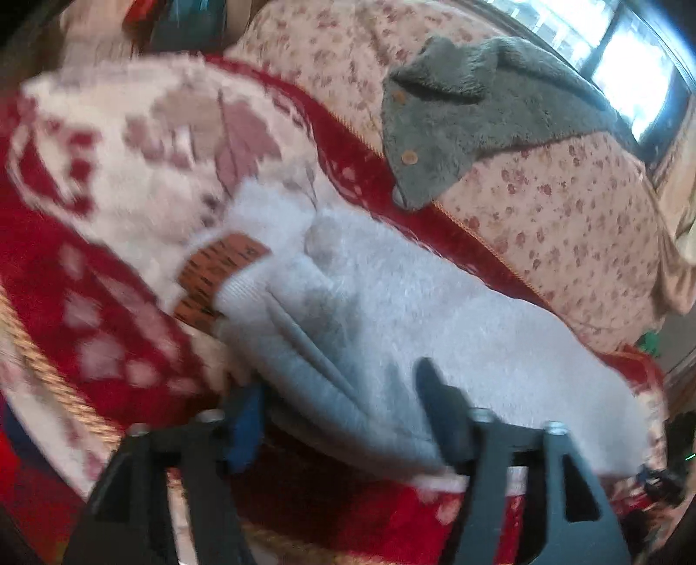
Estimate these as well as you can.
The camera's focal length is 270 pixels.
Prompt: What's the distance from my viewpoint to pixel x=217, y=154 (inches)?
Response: 7.4 inches

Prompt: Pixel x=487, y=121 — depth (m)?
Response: 0.360 metres

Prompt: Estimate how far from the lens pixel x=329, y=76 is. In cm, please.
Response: 38.8 centimetres

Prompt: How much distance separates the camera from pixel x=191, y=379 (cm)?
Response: 13.3 centimetres

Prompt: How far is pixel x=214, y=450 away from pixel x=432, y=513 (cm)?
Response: 14.9 centimetres

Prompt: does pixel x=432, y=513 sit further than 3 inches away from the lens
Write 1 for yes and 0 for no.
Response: 1

